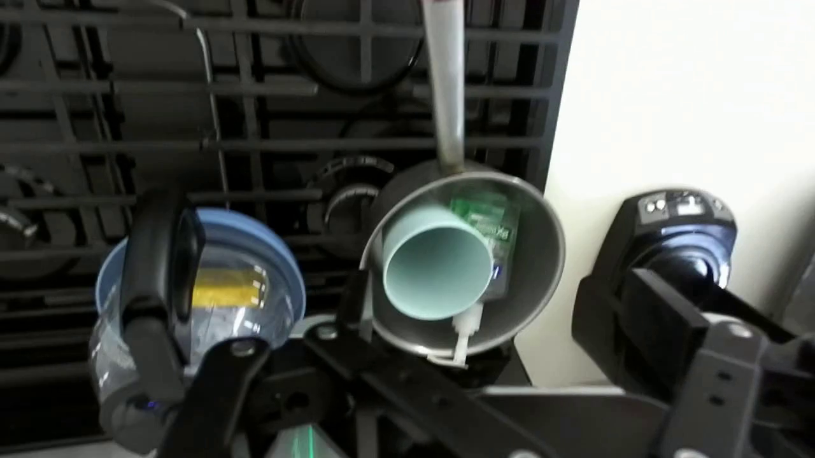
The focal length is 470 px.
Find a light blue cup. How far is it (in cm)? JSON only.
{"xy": [437, 253], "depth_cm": 45.5}
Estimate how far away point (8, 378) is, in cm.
48.8
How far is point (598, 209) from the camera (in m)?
0.572
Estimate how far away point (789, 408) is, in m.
0.113
